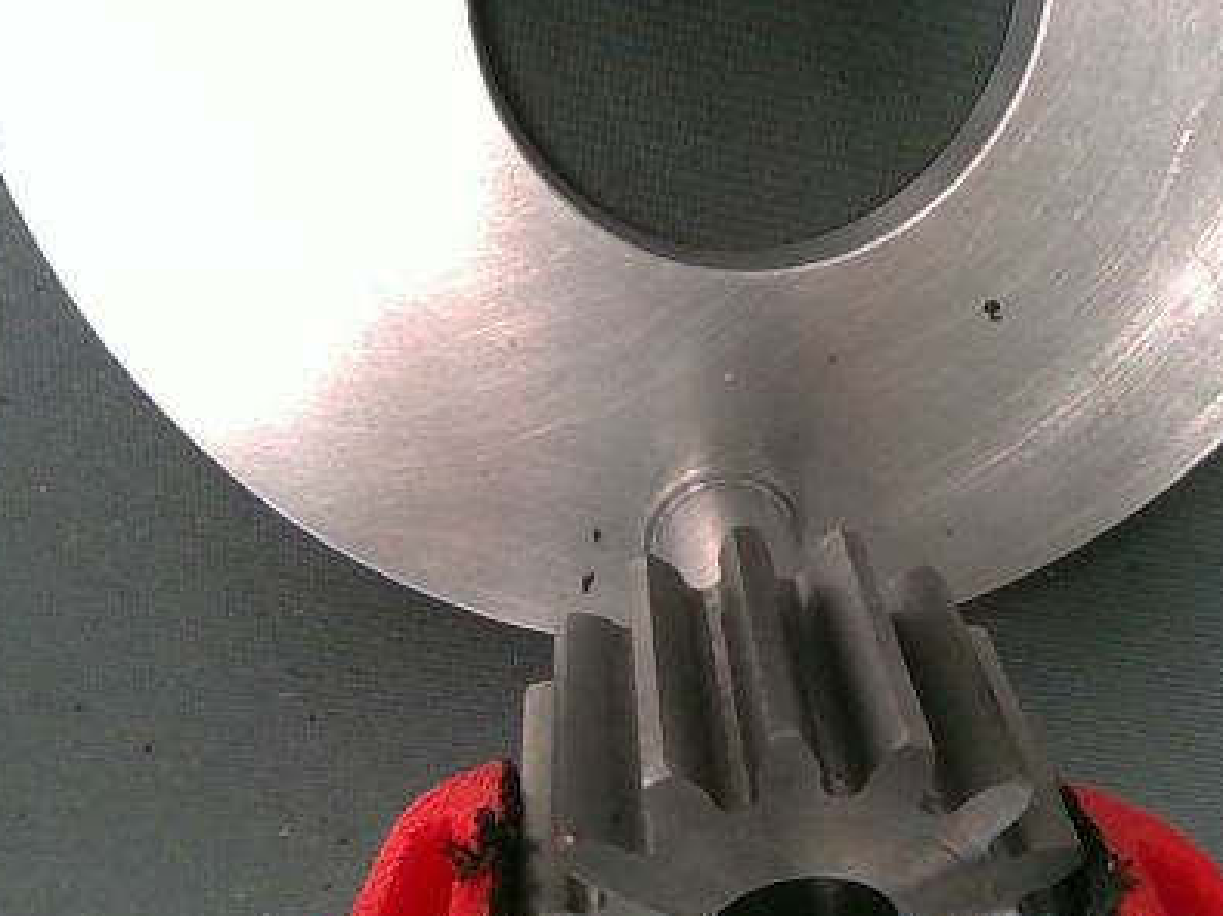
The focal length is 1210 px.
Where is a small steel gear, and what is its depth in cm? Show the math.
Pixel: (778, 843)
Endpoints: (524, 792), (1057, 792)
Apparent size = 1057 − 524 = 533 px
Real size ≈ 3.8 cm
Distance from the camera = focal length × real size ÷ apparent size = 1210 × 3.8 ÷ 533 = 8.6 cm
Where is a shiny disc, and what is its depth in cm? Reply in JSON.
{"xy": [345, 239], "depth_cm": 10.9}
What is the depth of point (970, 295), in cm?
11.8
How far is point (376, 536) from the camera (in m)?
0.125
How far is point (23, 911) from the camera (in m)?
0.150
